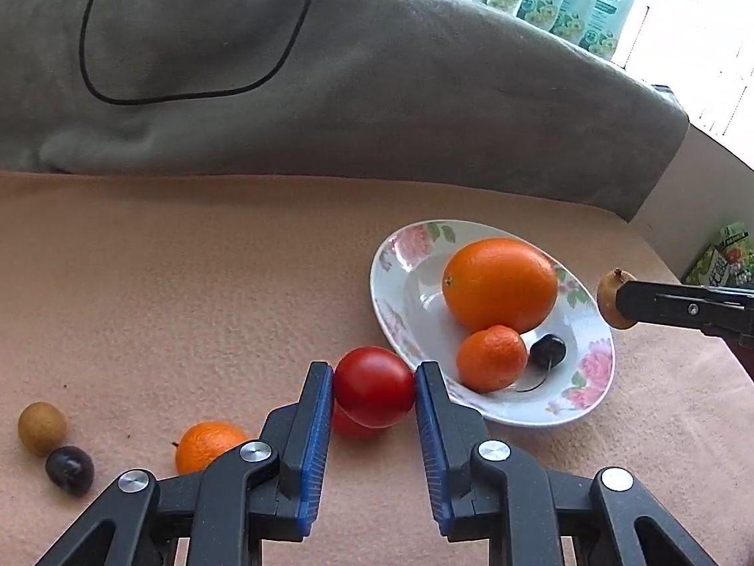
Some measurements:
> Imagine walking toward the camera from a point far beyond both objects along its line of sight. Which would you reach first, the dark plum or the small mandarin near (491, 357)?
the small mandarin
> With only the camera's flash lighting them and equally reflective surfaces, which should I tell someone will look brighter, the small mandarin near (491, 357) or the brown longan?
the brown longan
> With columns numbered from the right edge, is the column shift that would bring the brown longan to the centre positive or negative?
negative
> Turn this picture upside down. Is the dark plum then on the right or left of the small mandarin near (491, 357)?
right
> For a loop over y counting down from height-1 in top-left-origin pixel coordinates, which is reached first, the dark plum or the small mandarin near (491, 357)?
the dark plum
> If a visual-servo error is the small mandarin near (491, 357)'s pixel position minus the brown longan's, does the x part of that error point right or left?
right
